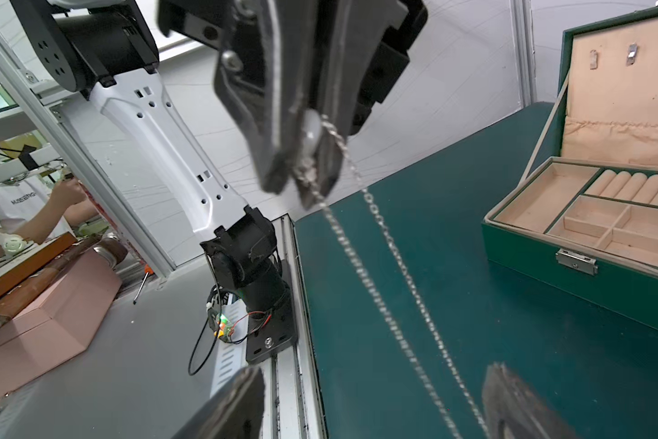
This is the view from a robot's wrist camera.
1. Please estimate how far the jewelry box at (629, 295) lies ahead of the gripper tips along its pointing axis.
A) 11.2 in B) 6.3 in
B
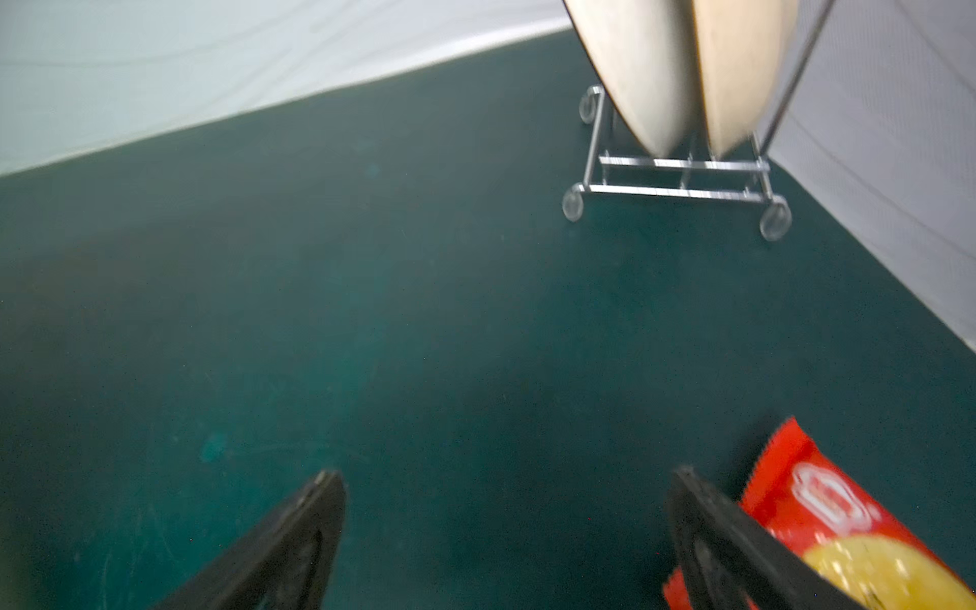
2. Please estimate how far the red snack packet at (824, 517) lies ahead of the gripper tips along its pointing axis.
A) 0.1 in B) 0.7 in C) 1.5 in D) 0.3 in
B
